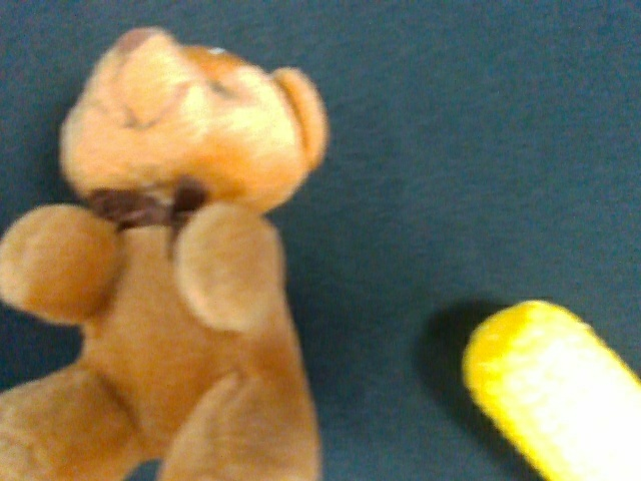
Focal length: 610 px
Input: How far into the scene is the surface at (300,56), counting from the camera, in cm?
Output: Estimated at 18.1 cm.
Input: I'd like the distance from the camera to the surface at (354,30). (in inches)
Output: Approximately 7.1 in.
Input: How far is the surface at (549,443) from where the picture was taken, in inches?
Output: I'd say 6.0 in.
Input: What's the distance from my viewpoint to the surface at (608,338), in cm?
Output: Roughly 17.9 cm.
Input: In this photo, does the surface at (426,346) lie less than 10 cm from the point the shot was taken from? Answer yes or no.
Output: No
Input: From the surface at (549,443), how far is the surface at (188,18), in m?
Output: That's roughly 0.153 m.
